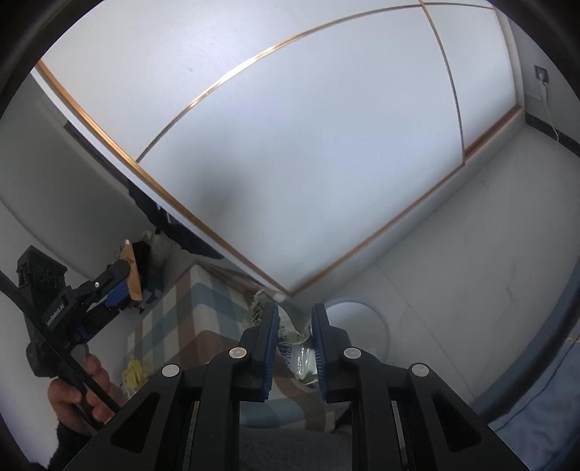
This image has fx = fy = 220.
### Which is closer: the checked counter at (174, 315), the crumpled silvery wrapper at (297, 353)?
the crumpled silvery wrapper

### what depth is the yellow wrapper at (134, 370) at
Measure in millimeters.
373mm

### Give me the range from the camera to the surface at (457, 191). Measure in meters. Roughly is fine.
0.67m

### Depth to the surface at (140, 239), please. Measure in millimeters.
1629mm

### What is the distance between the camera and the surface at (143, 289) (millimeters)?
1274mm

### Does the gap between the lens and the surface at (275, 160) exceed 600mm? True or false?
false

